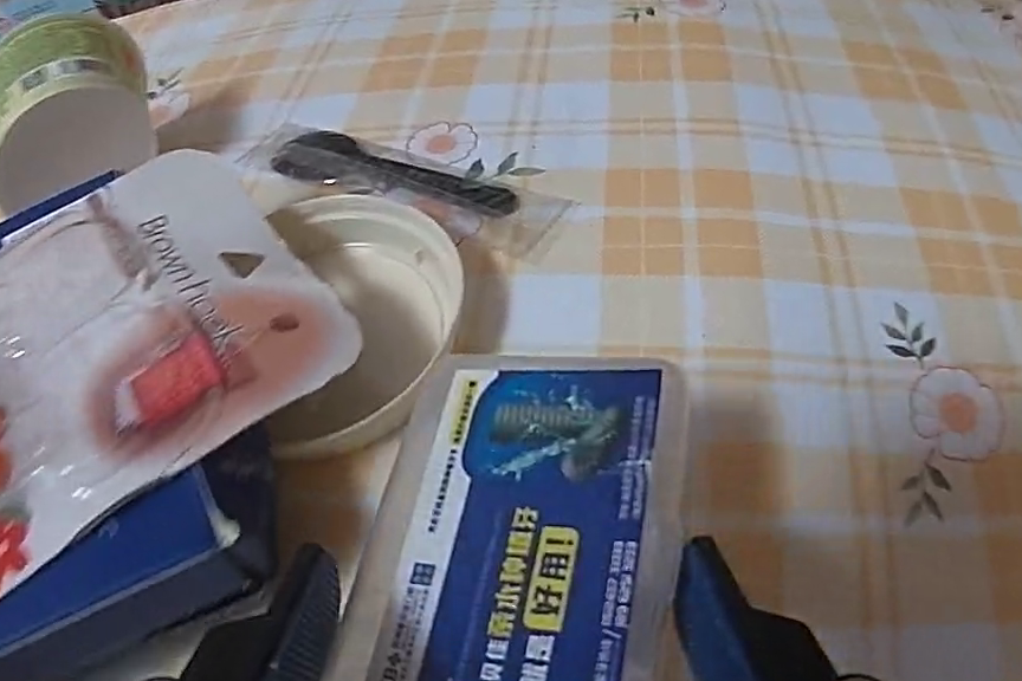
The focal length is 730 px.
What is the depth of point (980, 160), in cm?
22.9
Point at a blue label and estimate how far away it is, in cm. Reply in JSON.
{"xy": [530, 555], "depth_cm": 11.2}
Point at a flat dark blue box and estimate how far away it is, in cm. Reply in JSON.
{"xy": [82, 614], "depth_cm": 12.9}
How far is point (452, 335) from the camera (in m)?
0.197
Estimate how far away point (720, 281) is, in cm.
20.9
